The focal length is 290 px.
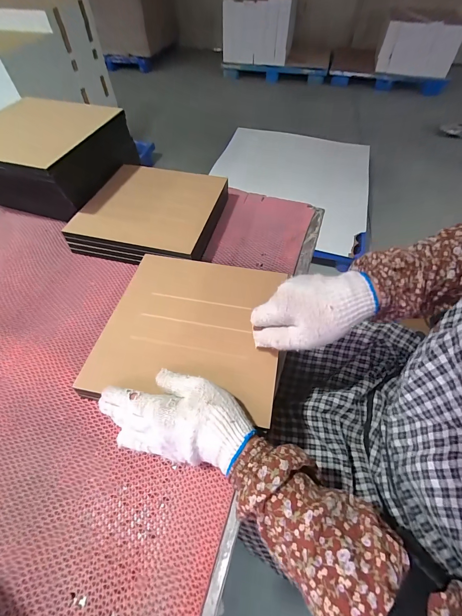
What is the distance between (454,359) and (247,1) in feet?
7.389

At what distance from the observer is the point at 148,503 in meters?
0.315

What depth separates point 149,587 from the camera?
275 mm

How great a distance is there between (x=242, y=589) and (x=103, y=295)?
2.911ft

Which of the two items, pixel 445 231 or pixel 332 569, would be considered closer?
pixel 332 569

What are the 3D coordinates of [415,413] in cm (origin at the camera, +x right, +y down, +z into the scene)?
(20.1, 11.5, 31.4)

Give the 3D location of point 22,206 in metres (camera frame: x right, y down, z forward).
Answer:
(-0.420, -0.205, 0.582)

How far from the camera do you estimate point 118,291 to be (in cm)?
49.2

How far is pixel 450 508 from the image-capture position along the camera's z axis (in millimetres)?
248

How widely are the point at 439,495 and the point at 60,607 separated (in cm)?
36.2

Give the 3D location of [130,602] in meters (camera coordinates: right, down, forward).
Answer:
(-0.094, 0.274, 0.269)

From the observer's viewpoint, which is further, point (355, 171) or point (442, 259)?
point (355, 171)

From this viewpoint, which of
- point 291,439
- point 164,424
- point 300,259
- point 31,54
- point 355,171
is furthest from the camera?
point 355,171

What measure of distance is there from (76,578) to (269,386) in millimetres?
268

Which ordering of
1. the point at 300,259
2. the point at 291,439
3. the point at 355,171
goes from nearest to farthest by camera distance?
the point at 291,439 → the point at 300,259 → the point at 355,171

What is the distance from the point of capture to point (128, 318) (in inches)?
16.32

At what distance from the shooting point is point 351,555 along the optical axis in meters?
0.223

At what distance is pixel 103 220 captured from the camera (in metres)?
0.521

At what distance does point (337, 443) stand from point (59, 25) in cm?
188.2

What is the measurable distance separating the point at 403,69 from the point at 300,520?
9.187ft

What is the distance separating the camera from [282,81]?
6.799 feet

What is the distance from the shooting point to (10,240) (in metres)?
0.556

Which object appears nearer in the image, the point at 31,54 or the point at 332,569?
the point at 332,569
